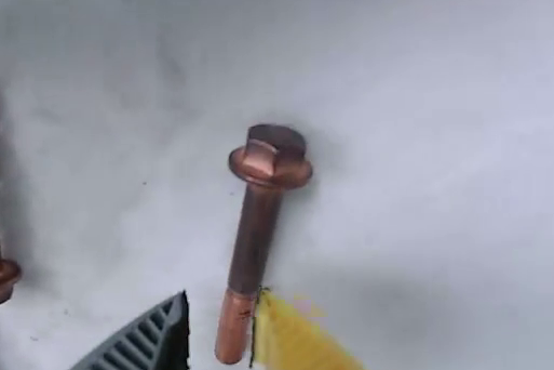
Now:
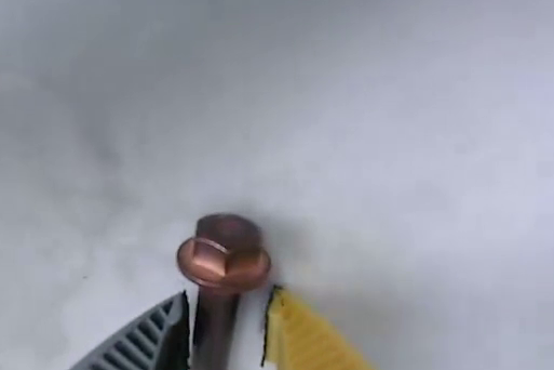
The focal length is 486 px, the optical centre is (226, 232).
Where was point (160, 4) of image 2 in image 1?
out of view
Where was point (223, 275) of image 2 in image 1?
[270, 174]
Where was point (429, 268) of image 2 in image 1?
[462, 187]
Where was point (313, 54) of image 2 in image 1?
out of view
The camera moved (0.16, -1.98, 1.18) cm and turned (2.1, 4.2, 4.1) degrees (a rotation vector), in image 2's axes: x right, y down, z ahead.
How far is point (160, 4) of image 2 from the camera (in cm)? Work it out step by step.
Same point in image 1: out of view, so can't triangulate
Depth ≈ 10.3 cm
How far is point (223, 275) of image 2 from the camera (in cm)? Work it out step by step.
Same point in image 1: (270, 174)
Lens distortion: small
With the camera's turn undone = (270, 174) rotated by (-2.1, -4.2, -4.1) degrees = (231, 190)
Disparity in y = 190 - 275 = -85 px
Pixels from centre = 190 - 232 = -42 px
Depth = (focal length · move down - pixels from centre · move ahead) / disparity = (486 · (-1.98) - (-42) · 1.18) / (-85) = (-962.28 - (-49.56)) / (-85) = -912.72 / (-85) = 10.7 cm
